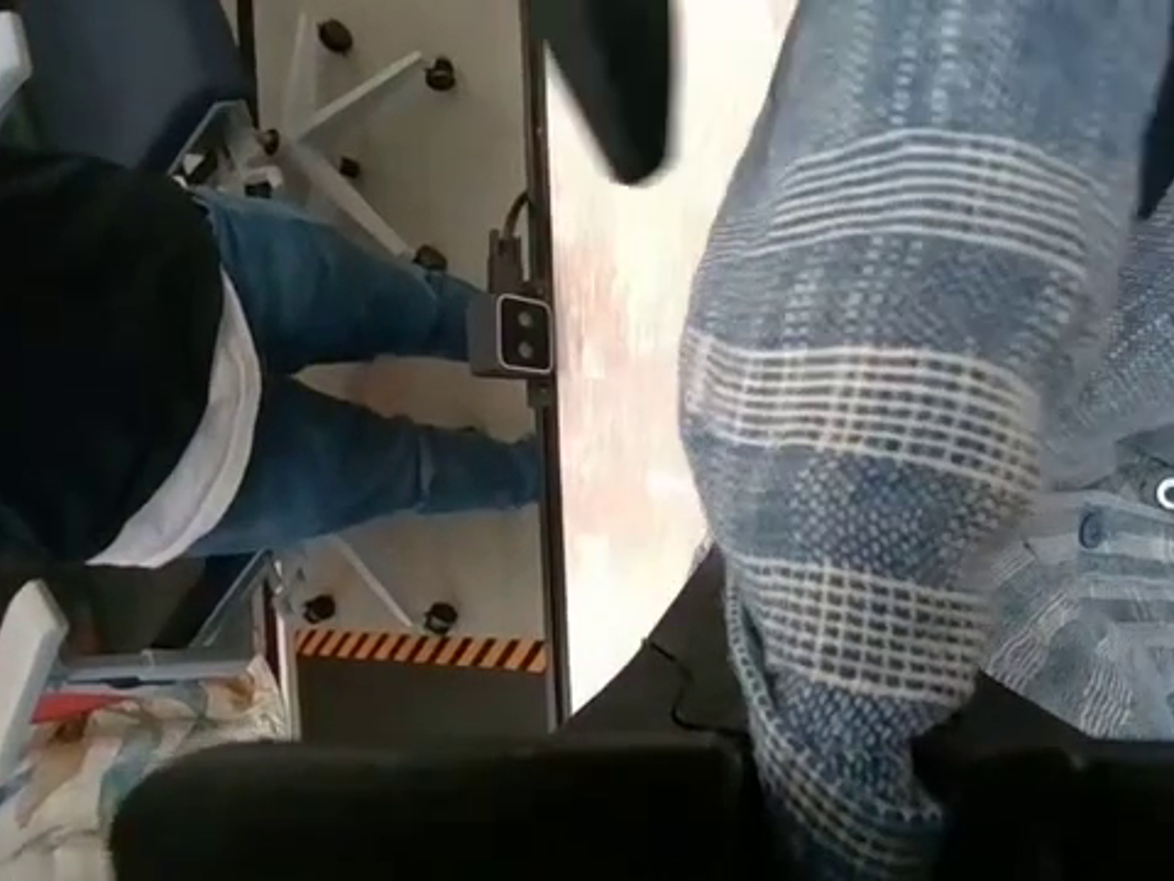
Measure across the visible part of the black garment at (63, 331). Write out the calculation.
Real size: about 38.5 cm
Opposite edges: (63, 157), (63, 561)
Size in pixels = 561 - 157 = 404 px
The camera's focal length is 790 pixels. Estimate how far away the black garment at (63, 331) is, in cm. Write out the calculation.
Distance = focal length * real size / size in pixels = 790 * 38.5 / 404 = 75.3 cm
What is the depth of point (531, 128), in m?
0.50
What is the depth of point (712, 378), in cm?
6.9
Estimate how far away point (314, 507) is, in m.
0.95
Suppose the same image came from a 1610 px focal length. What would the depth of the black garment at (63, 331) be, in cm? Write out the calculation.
Distance = focal length * real size / size in pixels = 1610 * 38.5 / 404 = 153.4 cm
